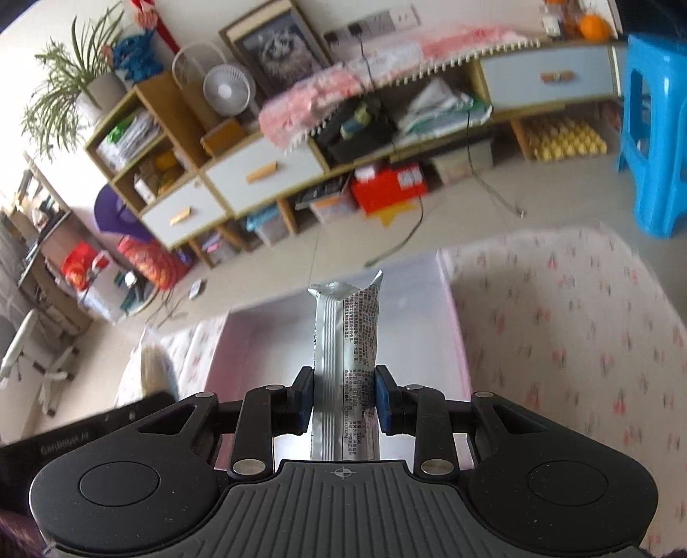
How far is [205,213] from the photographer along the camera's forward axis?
3.550 feet

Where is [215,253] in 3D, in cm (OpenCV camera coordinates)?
(-55.1, -18.3, 128.3)

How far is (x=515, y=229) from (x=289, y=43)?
0.93 m

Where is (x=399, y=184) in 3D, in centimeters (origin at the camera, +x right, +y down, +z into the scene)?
(17.3, -35.3, 96.0)

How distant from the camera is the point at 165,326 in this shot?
124.0 centimetres

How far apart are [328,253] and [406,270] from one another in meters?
0.73

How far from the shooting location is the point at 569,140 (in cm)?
79.5

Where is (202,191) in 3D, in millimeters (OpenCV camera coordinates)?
(-503, -369, 1010)

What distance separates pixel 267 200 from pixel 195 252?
0.54 meters

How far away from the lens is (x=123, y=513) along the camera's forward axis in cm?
3.5

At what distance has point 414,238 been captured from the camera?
0.89m

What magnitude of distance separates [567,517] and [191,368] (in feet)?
1.50

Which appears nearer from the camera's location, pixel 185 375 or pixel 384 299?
pixel 384 299

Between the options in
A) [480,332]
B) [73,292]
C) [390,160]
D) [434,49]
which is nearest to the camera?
[480,332]

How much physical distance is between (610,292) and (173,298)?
1545 mm

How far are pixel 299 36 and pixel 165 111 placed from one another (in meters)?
0.51

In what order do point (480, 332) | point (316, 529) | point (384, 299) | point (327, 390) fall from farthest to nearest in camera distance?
1. point (384, 299)
2. point (480, 332)
3. point (327, 390)
4. point (316, 529)

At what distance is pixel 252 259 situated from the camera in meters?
1.22

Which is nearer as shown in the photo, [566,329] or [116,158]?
[566,329]

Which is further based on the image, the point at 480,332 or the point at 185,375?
the point at 185,375

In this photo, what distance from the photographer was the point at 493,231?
30.39 inches

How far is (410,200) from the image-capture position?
1001 millimetres

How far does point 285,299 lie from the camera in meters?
0.35
